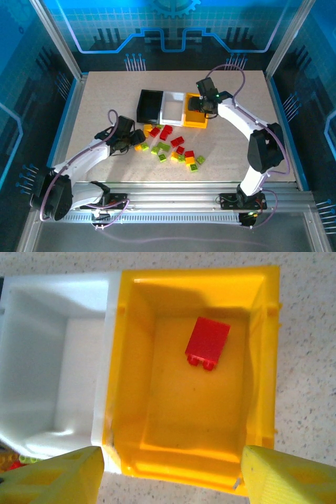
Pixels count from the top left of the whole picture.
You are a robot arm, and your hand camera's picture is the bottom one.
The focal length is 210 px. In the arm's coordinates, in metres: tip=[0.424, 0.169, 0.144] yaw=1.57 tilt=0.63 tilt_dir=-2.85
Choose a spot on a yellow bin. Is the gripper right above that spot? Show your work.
Yellow bin: at (257, 357)
Where the gripper would land: (195, 429)
Error right in the image ~ 0.053 m
Error up in the image ~ 0.059 m
Image right, in the arm's axes = (cos(yaw), sin(yaw)) = (cos(1.57), sin(1.57)) = (0.001, 1.000)
Image up, in the arm's axes = (-sin(yaw), cos(yaw)) = (-1.000, 0.001)
Move = error right * image right + error up * image up = 0.053 * (0.001, 1.000) + 0.059 * (-1.000, 0.001) = (-0.059, 0.053) m
Target = tip + move = (0.424, 0.169) + (-0.059, 0.053) = (0.365, 0.222) m
Distance to move = sqrt((-0.059)**2 + 0.053**2) = 0.079 m
Lined up (within 0.02 m)? 0.079 >= 0.02, so no
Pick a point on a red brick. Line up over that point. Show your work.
Red brick: at (207, 342)
Where the gripper would land: (195, 429)
Error right in the image ~ 0.016 m
Error up in the image ~ 0.082 m
Image right, in the arm's axes = (cos(yaw), sin(yaw)) = (cos(1.57), sin(1.57)) = (0.001, 1.000)
Image up, in the arm's axes = (-sin(yaw), cos(yaw)) = (-1.000, 0.001)
Move = error right * image right + error up * image up = 0.016 * (0.001, 1.000) + 0.082 * (-1.000, 0.001) = (-0.082, 0.016) m
Target = tip + move = (0.424, 0.169) + (-0.082, 0.016) = (0.342, 0.185) m
Distance to move = sqrt((-0.082)**2 + 0.016**2) = 0.084 m
Lined up already (within 0.02 m)? 0.084 >= 0.02, so no
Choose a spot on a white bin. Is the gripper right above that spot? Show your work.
White bin: at (52, 288)
Where the gripper would land: (195, 429)
Error right in the image ~ -0.125 m
Error up in the image ~ 0.135 m
Image right, in the arm's axes = (cos(yaw), sin(yaw)) = (cos(1.57), sin(1.57)) = (0.001, 1.000)
Image up, in the arm's axes = (-sin(yaw), cos(yaw)) = (-1.000, 0.001)
Move = error right * image right + error up * image up = -0.125 * (0.001, 1.000) + 0.135 * (-1.000, 0.001) = (-0.135, -0.125) m
Target = tip + move = (0.424, 0.169) + (-0.135, -0.125) = (0.289, 0.044) m
Distance to move = sqrt((-0.135)**2 + (-0.125)**2) = 0.184 m
Lined up (within 0.02 m)? 0.184 >= 0.02, so no
